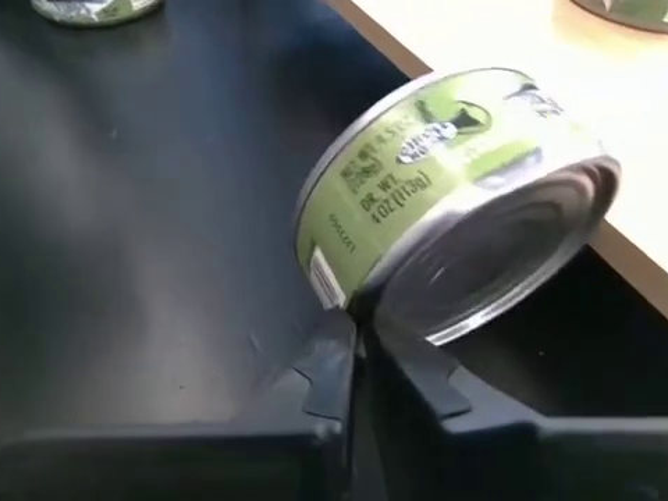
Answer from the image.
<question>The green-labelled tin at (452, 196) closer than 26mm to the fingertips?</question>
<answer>no</answer>
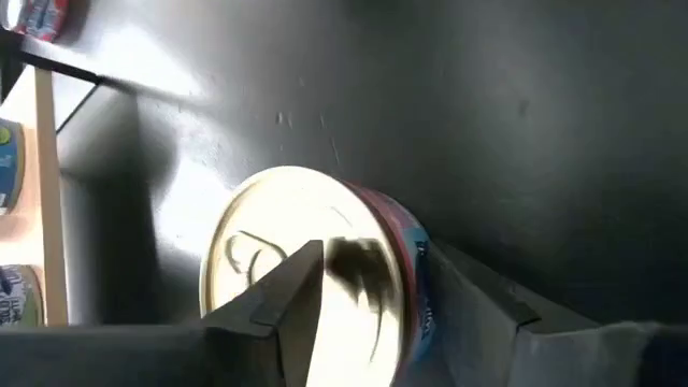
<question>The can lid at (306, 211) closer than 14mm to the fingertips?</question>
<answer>no</answer>
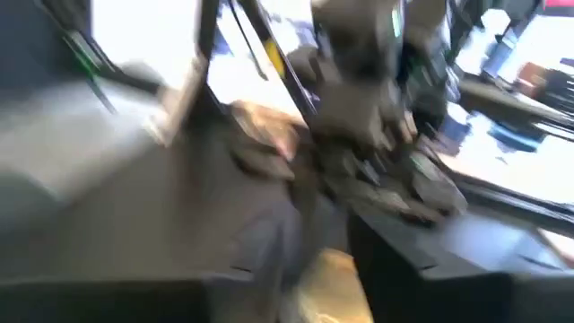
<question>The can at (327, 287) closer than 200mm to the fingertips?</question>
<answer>yes</answer>
